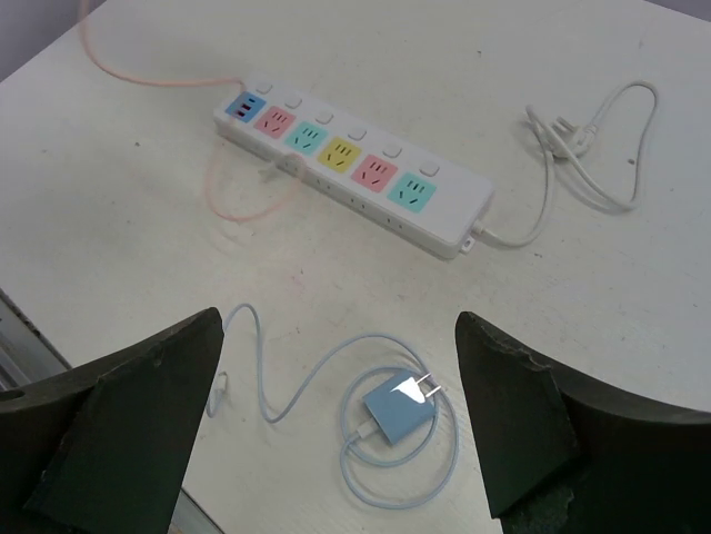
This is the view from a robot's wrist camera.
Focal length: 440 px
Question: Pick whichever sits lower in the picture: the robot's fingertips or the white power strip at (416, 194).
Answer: In the picture, the robot's fingertips appear lower than the white power strip at (416, 194).

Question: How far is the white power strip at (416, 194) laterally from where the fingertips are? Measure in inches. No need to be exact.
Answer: The left/right displacement of the white power strip relative to the tool tip is 2 inches right.

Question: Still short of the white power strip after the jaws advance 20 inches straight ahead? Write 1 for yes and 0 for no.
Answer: 0

